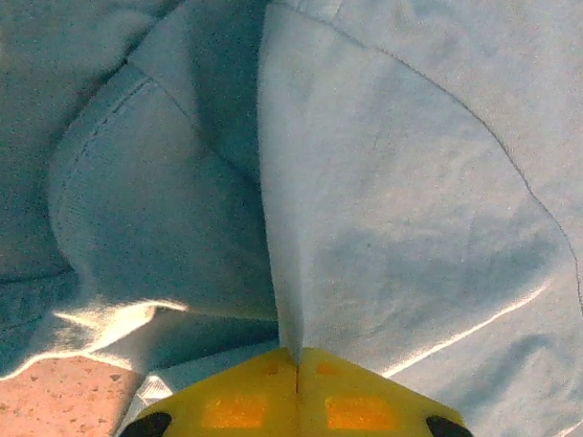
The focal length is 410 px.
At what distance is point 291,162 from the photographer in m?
0.10

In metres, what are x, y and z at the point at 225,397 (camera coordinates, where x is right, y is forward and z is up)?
(-0.011, 0.070, -0.031)

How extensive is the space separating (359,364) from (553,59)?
105 millimetres

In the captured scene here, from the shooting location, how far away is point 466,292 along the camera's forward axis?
13.1 cm

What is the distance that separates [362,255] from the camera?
0.11 m

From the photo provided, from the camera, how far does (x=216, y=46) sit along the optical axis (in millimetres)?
83

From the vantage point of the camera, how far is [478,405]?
15.7cm

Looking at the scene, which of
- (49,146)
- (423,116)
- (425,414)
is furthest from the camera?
(423,116)

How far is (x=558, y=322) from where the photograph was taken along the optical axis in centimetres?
15.8

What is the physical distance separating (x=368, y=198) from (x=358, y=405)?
5.5 centimetres

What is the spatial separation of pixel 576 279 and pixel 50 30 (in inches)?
7.26

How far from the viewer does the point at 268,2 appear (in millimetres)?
83

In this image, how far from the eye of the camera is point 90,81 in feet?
0.27

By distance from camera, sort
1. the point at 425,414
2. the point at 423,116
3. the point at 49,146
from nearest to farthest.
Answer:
the point at 425,414 → the point at 49,146 → the point at 423,116

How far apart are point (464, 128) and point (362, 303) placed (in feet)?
0.19

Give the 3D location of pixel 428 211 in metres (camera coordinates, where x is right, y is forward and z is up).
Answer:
(0.040, 0.118, 0.002)

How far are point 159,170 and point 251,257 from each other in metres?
0.03

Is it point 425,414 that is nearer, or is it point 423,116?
point 425,414

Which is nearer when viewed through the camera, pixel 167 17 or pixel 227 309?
pixel 167 17

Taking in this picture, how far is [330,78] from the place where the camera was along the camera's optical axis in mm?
93

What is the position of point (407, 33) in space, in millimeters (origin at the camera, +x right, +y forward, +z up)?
(28, 96, 44)

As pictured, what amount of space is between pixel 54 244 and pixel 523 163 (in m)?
0.13
